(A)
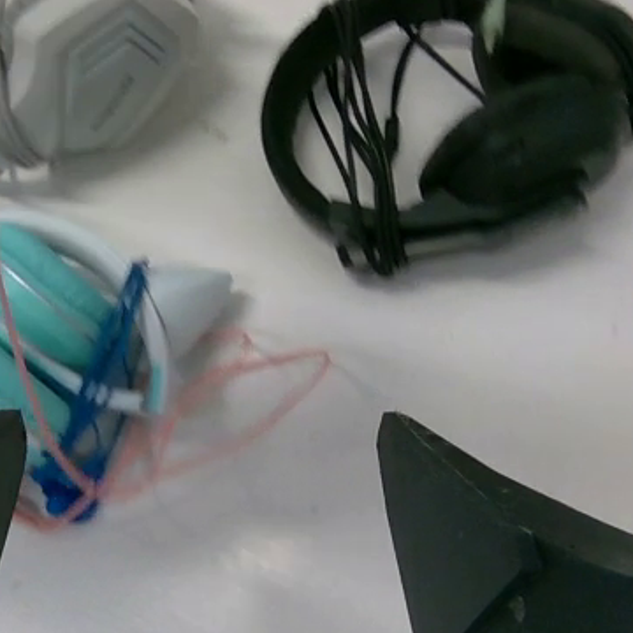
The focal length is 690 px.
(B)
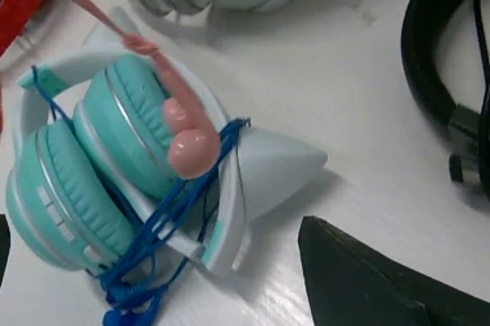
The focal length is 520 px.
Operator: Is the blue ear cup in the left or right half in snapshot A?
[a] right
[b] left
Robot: b
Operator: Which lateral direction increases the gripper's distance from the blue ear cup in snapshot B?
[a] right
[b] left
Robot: a
